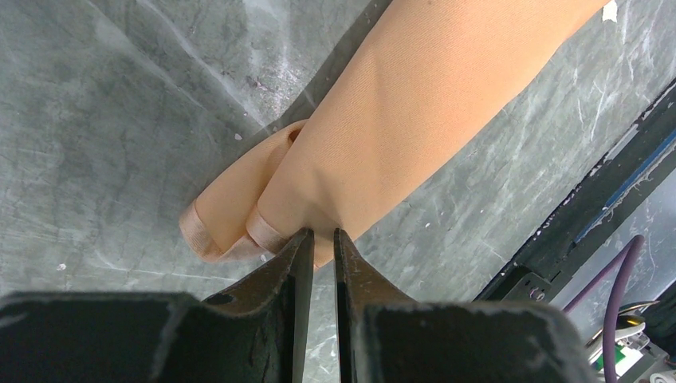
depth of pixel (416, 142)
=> 13.2 centimeters or so.
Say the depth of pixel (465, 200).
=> 20.9 centimeters from the camera.
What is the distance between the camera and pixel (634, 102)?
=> Approximately 23.7 centimeters.
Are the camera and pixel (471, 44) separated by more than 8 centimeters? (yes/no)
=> Yes.
